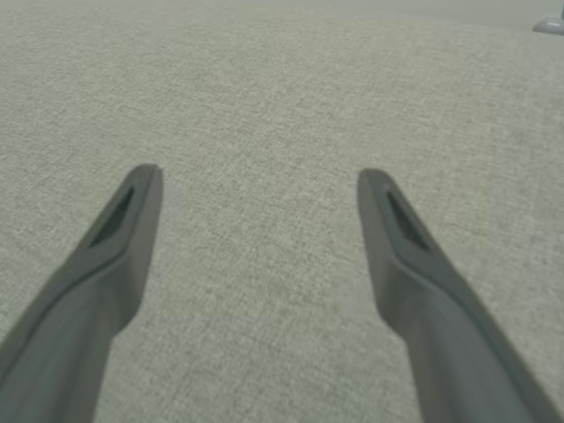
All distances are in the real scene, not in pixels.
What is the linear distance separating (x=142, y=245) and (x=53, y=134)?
196 mm

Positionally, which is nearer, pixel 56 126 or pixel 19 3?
pixel 56 126

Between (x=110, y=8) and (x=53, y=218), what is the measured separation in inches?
10.03

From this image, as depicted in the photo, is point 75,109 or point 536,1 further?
point 536,1

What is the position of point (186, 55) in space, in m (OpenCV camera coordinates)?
(-0.061, -0.099, 0.307)

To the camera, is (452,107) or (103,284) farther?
(452,107)

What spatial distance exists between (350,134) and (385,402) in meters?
0.122

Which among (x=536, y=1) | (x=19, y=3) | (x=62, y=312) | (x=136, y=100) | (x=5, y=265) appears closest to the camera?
(x=62, y=312)

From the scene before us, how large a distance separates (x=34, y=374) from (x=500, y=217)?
6.59 inches

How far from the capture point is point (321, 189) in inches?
8.14

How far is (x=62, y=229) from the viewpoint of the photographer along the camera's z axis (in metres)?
0.207

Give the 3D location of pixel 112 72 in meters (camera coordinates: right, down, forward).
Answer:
(-0.104, -0.085, 0.298)

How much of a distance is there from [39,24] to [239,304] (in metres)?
0.321

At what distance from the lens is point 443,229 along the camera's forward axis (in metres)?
0.186

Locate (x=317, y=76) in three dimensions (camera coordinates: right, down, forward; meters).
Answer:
(0.020, -0.075, 0.273)

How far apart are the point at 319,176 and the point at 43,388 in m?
0.159

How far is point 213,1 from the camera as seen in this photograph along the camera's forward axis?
1.299 feet

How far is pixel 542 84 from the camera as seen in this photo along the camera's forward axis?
0.831 ft

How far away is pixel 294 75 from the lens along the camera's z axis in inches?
10.81

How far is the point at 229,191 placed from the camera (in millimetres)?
211

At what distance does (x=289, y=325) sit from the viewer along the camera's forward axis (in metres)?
0.167

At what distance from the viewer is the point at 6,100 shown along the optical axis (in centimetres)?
28.8

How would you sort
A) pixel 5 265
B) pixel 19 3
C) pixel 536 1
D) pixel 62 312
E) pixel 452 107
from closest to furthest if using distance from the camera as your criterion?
pixel 62 312
pixel 5 265
pixel 452 107
pixel 19 3
pixel 536 1
